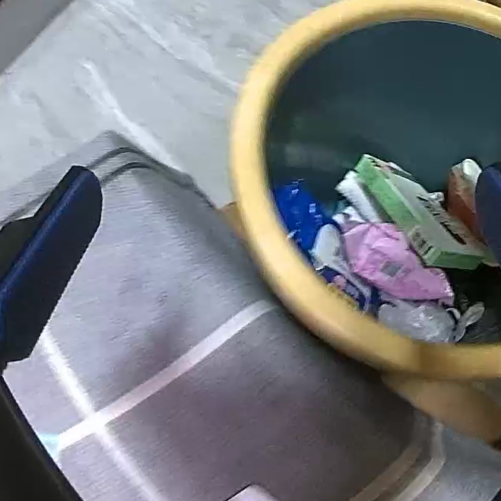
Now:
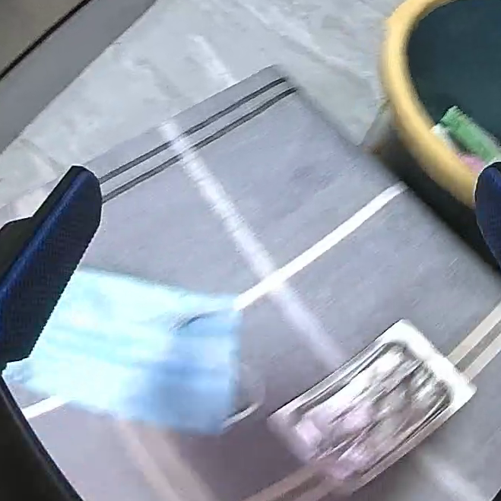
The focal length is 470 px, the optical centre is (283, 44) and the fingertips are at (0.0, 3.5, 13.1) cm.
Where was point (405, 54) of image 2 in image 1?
[270, 113]
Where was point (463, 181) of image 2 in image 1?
[320, 315]
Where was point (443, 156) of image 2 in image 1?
[294, 282]
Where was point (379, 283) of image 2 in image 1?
[228, 434]
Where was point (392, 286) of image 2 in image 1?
[246, 439]
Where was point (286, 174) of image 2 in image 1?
[113, 286]
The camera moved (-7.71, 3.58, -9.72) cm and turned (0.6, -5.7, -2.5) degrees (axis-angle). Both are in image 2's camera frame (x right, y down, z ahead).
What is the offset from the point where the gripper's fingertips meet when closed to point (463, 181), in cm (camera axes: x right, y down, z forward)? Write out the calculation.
Same point in image 1: (320, 315)
Lens distortion: too large to triangulate
Depth by eye ≈ 26.1 cm
Right of the camera ≈ 10.9 cm
Down from the camera ≈ 8.3 cm
From the fingertips = (right, down, depth) − fingertips = (10.9, 8.3, 26.1) − (0.0, 3.5, 13.1) = (10.9, 4.8, 13.0) cm
If I closed now, would that point be between the fingertips? no
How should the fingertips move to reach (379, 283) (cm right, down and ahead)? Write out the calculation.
Same point in image 1: (228, 434)
Lens distortion: too large to triangulate
Depth by eye ≈ 25.9 cm
Right of the camera ≈ 5.9 cm
Down from the camera ≈ 14.8 cm
From the fingertips = (right, down, depth) − fingertips = (5.9, 14.8, 25.9) − (0.0, 3.5, 13.1) = (5.9, 11.3, 12.8) cm
If I closed now, would that point be between the fingertips? no
